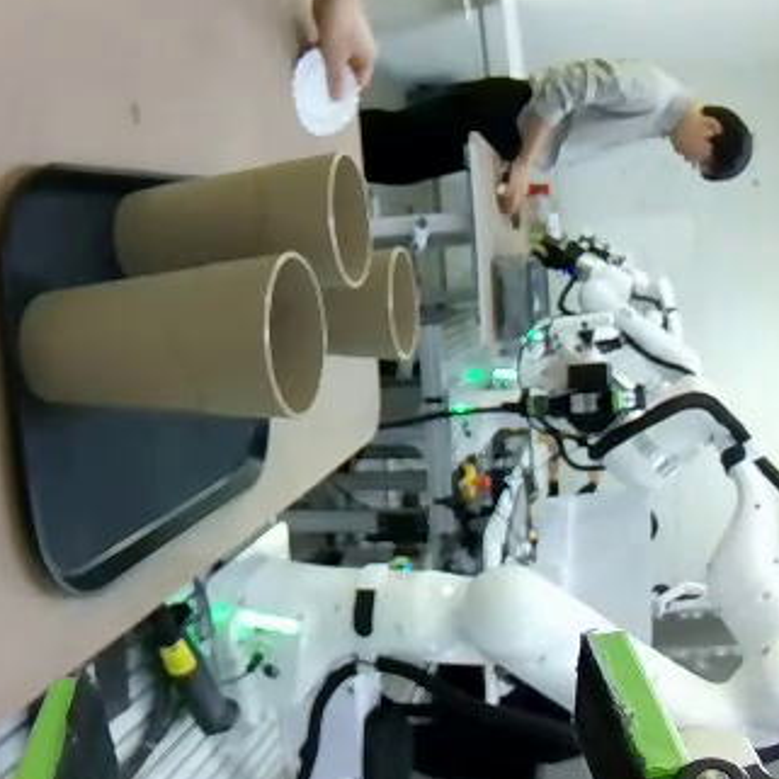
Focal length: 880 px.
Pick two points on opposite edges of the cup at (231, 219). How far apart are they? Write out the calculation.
True size ≈ 17.1 cm
Opposite edges: (115, 219), (367, 219)
Size in the image = 367 − 115 = 252 px
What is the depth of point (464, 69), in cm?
373.0
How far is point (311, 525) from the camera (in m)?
2.643
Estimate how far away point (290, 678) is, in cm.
105.2
